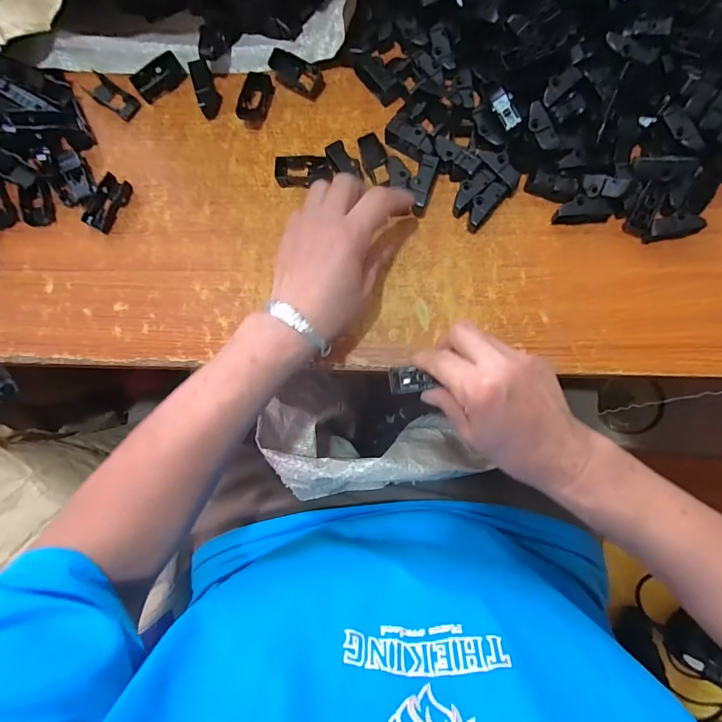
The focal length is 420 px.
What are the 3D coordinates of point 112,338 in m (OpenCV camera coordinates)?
(-0.231, -0.021, 0.387)

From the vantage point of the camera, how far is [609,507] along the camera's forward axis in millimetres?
264

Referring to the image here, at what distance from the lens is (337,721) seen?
0.648 feet

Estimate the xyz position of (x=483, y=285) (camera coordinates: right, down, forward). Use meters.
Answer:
(0.110, -0.068, 0.373)

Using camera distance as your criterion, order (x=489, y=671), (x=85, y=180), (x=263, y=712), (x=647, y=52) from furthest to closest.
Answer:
(x=85, y=180), (x=647, y=52), (x=489, y=671), (x=263, y=712)

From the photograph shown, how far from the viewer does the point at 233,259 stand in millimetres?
390

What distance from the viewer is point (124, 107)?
0.421 m

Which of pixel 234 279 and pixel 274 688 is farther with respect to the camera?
pixel 234 279

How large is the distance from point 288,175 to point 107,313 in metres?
0.214

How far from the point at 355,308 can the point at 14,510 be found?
40.1 centimetres

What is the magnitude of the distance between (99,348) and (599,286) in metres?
0.454

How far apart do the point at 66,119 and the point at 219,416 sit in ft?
1.164

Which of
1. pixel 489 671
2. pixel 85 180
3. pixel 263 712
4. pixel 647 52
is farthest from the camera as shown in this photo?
pixel 85 180

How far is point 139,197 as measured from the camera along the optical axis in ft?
1.332

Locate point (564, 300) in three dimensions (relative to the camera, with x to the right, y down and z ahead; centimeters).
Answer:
(17.9, -5.3, 36.4)

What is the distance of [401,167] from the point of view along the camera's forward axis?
0.372 metres

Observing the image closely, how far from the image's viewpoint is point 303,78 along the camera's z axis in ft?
1.343

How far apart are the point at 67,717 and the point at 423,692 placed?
16.2 cm

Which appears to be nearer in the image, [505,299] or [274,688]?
[274,688]

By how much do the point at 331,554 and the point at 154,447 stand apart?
14.9cm

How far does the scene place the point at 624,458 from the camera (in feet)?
0.900

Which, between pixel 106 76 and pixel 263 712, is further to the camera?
pixel 106 76

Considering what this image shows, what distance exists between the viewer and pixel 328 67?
409 millimetres
